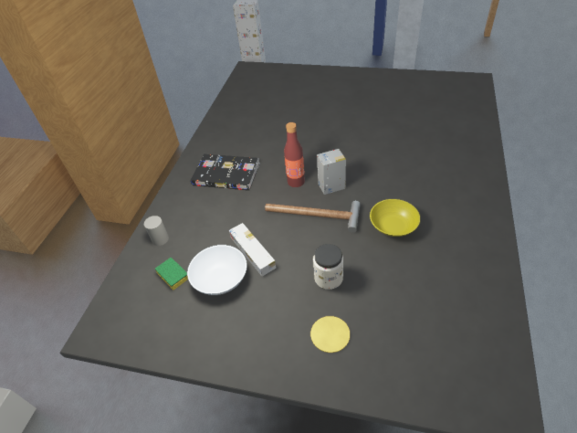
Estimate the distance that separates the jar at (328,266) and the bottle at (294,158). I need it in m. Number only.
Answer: 0.42
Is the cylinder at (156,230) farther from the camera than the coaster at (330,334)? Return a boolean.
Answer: true
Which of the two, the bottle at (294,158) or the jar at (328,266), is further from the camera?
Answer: bottle
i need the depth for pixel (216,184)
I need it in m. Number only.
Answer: 1.50
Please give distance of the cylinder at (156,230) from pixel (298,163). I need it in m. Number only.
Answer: 0.49
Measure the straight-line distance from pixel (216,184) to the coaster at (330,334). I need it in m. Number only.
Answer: 0.66
